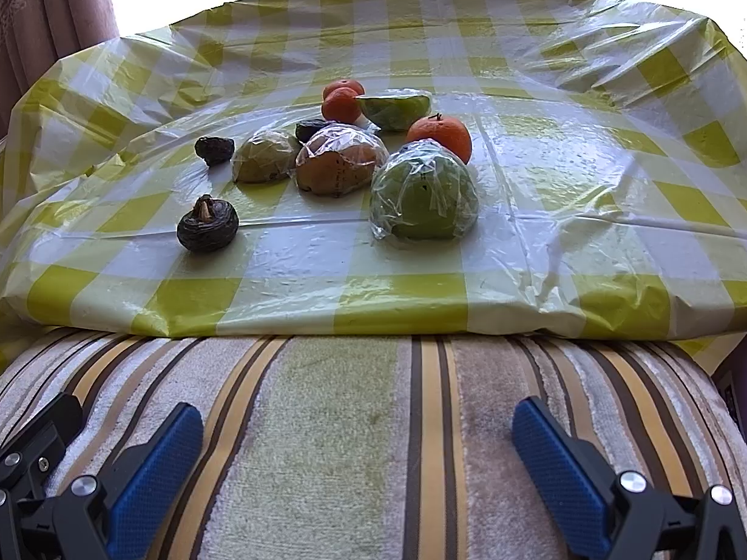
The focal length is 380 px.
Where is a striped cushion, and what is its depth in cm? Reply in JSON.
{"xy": [358, 528], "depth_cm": 8.8}
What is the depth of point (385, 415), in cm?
12.0
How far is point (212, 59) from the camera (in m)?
0.517
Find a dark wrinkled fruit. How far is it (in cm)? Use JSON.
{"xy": [209, 226], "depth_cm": 20.4}
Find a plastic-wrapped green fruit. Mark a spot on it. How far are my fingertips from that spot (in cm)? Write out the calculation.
Where the fingertips would meet: pixel (361, 406), depth ≈ 12.9 cm
Plastic-wrapped green fruit: pixel (422, 196), depth ≈ 18.1 cm
Ahead = object depth - fingertip depth = 18.1 - 12.9 = 5.2 cm
Right of the fingertips ≈ 3.1 cm
Down from the fingertips ≈ -9.0 cm
Straight-line distance = sqrt(ahead^2 + right^2 + down^2) = sqrt(5.2^2 + 3.1^2 + (-9.0)^2) = 10.8 cm
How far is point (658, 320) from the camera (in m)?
0.144
